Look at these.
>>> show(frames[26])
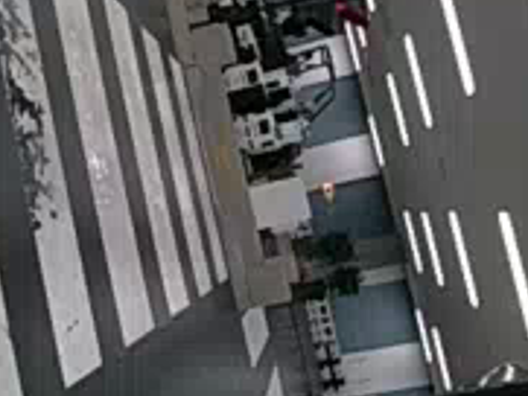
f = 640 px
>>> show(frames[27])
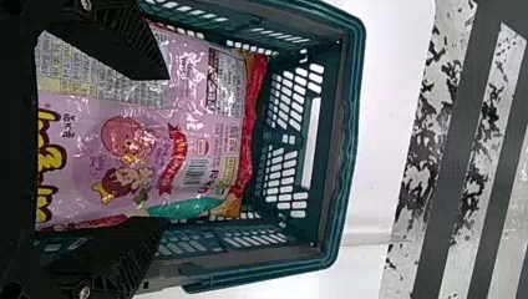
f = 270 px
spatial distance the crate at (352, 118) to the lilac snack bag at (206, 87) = 0.13 metres
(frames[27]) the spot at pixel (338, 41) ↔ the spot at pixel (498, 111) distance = 2.49 metres
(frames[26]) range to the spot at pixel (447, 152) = 8.06 metres
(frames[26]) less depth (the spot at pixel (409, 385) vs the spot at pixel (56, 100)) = the spot at pixel (56, 100)
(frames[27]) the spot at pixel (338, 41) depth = 0.23 metres
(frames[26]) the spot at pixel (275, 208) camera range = 9.01 metres
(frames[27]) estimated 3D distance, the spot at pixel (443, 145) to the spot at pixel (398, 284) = 0.97 metres
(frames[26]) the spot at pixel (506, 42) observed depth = 5.19 metres
